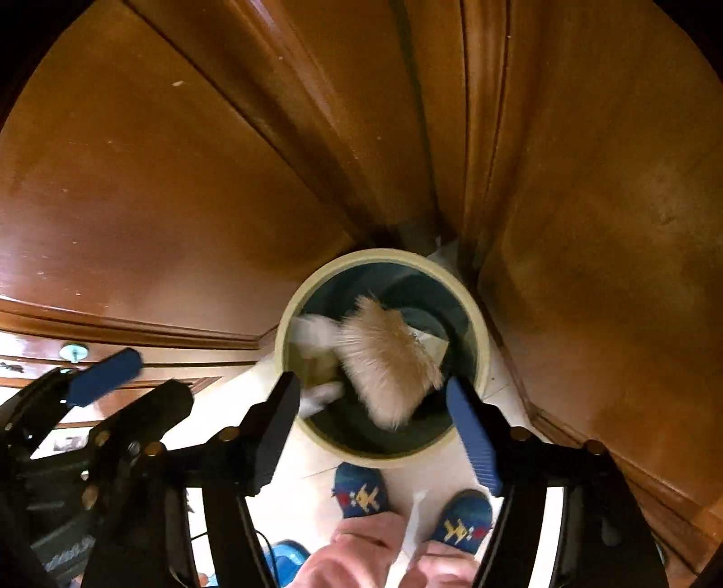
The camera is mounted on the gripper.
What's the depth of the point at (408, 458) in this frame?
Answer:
25.9 cm
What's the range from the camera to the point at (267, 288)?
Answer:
31.8 cm
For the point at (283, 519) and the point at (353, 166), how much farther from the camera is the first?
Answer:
32.7 cm
